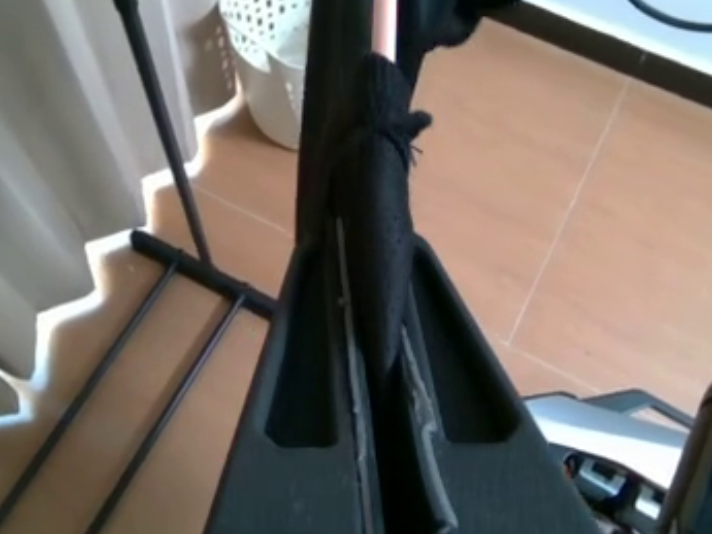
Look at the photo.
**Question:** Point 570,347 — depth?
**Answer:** 4.5 feet

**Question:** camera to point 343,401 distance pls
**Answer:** 0.3 feet

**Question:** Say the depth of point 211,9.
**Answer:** 4.3 feet

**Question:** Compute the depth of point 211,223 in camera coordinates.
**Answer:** 4.8 feet

